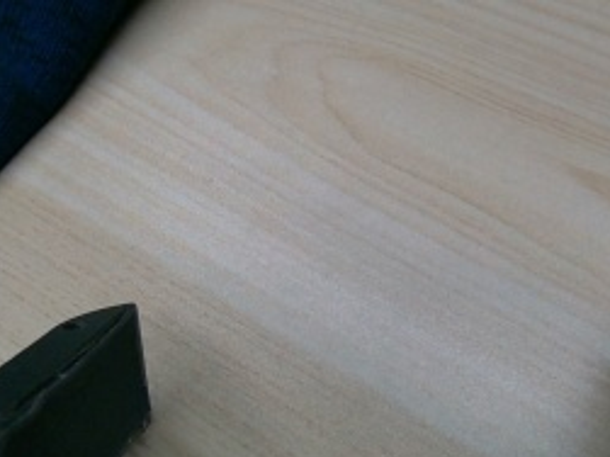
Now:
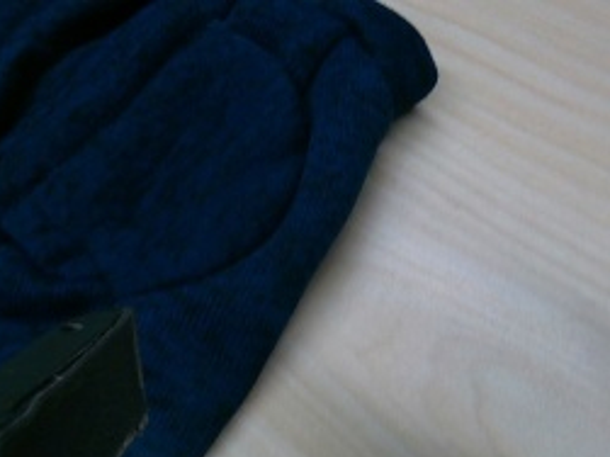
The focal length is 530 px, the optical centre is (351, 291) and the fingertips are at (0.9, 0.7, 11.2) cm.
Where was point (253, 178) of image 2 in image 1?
out of view
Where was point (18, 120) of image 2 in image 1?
out of view
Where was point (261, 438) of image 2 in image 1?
[75, 142]
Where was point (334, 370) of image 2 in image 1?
[163, 78]
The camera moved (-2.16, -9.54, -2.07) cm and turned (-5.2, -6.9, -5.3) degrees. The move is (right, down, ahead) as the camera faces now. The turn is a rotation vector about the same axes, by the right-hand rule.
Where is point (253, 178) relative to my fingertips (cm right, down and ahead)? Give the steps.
In image 1: out of view, so can't triangulate
Depth ≈ 17.0 cm
Right of the camera = (x − centre x) × depth / focal length = (253 − 351) × 17.0 / 530 = -3.1 cm
Down from the camera = (y − centre y) × depth / focal length = (178 − 291) × 17.0 / 530 = -3.6 cm
From the fingertips = (right, down, depth) − fingertips = (-3.1, -3.6, 17.0) − (0.9, 0.7, 11.2) = (-4.0, -4.3, 5.8) cm
Between the fingers? no
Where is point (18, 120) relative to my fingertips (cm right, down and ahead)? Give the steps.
In image 1: out of view, so can't triangulate
Depth ≈ 19.0 cm
Right of the camera ≈ -12.1 cm
Down from the camera ≈ -6.2 cm
From the fingertips = (right, down, depth) − fingertips = (-12.1, -6.2, 19.0) − (0.9, 0.7, 11.2) = (-13.0, -6.9, 7.8) cm
Between the fingers? no
